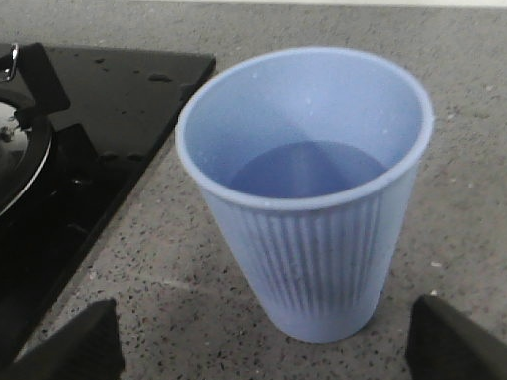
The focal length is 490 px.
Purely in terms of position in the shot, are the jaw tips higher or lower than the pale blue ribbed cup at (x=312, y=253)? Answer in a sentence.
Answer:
In the shot, the jaw tips appear lower than the pale blue ribbed cup at (x=312, y=253).
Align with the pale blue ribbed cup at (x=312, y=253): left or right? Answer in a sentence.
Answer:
To grasp the pale blue ribbed cup at (x=312, y=253), the jaws have to slide right.
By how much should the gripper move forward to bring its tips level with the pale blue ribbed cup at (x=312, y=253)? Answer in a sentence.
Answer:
The remaining forward travel before the fingers are even with the pale blue ribbed cup at (x=312, y=253) is 37 mm.
